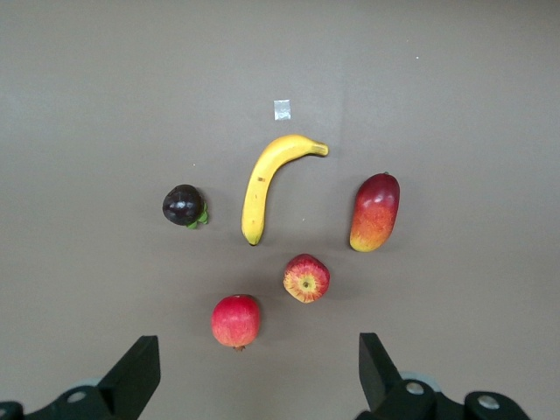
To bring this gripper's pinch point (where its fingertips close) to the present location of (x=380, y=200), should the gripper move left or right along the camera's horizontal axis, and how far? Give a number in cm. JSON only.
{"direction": "right", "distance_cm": 14.6}

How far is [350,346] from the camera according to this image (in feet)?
1.890

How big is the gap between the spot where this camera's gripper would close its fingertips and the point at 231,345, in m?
0.383

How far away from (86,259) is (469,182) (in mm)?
640

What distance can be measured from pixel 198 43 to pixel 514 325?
26.78 inches

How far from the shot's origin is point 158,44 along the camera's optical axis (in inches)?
20.20

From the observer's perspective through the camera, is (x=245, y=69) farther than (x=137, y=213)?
No

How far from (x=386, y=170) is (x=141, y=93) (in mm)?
400

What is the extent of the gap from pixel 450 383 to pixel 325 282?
30.6cm

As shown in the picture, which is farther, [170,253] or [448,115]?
[170,253]

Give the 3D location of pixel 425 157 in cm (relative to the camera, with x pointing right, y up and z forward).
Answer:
(22.1, 8.6, 52.2)

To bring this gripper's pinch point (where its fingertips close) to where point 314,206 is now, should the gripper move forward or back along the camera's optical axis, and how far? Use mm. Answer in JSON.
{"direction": "forward", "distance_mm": 377}

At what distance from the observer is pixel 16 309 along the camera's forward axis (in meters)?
0.595

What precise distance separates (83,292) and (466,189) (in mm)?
659

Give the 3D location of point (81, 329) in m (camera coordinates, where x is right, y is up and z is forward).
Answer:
(-0.356, -0.205, 0.595)

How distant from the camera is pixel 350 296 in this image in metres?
0.562

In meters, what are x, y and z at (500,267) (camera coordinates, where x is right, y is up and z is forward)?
(0.352, -0.086, 0.543)

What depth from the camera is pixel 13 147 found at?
1.801 feet

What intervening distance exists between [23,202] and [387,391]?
0.655m

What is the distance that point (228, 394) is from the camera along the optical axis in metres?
0.602

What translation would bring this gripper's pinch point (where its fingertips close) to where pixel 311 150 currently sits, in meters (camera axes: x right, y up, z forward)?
(0.054, 0.157, 0.340)

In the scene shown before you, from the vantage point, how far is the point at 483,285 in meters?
0.549

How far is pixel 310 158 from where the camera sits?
1.739 ft

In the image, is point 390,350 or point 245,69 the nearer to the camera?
point 245,69

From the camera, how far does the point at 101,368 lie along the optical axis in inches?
23.86
